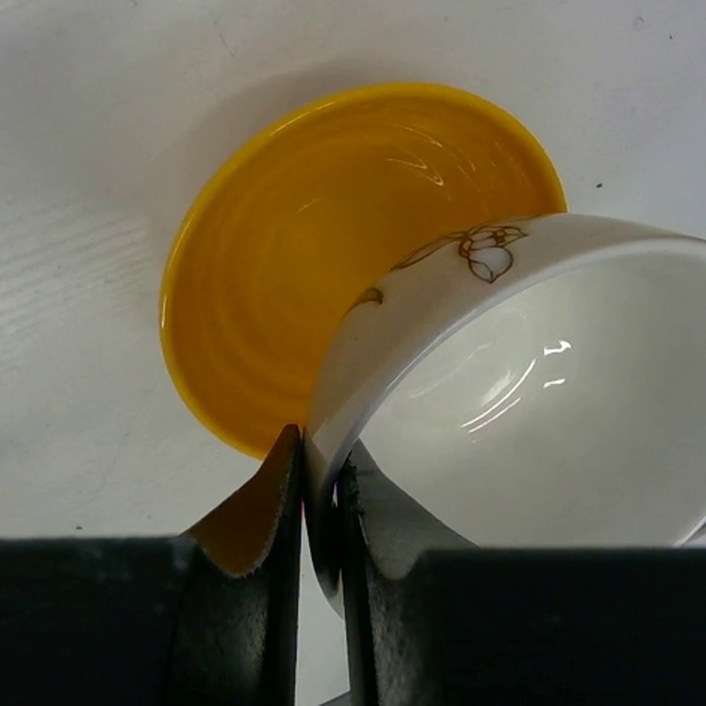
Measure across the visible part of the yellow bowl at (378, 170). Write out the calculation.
Real size ≈ 12.5 cm
Edge pixels: (168, 370), (492, 105)
Size in pixels = sqrt((492 - 168)^2 + (370 - 105)^2) = 419 px
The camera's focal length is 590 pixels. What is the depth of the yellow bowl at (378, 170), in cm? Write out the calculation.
Distance = focal length * real size / size in pixels = 590 * 12.5 / 419 = 17.6 cm
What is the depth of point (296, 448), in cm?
12.7
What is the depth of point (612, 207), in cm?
23.8
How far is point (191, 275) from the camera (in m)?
0.180
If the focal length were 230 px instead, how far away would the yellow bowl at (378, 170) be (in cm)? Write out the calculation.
Distance = focal length * real size / size in pixels = 230 * 12.5 / 419 = 6.9 cm
